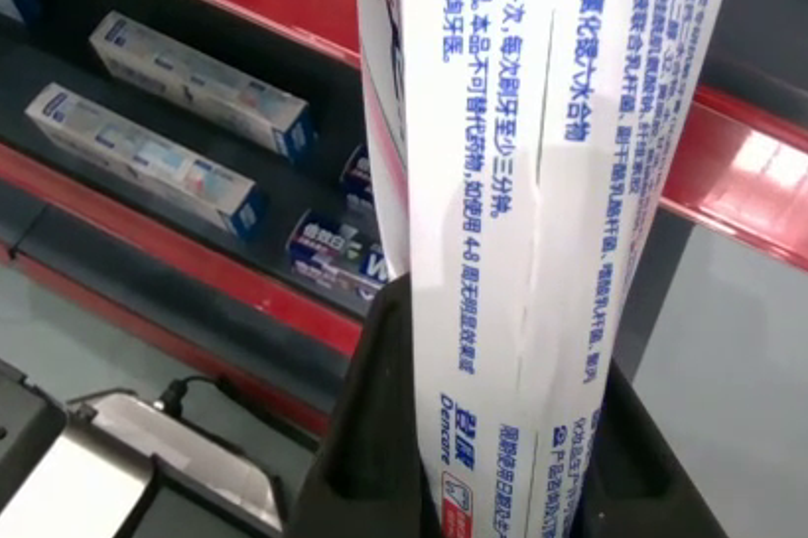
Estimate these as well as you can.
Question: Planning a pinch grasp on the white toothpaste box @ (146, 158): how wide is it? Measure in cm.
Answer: 5.0 cm.

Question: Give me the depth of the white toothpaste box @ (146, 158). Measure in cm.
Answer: 60.4 cm.

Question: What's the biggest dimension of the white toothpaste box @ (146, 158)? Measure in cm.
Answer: 24.3 cm.

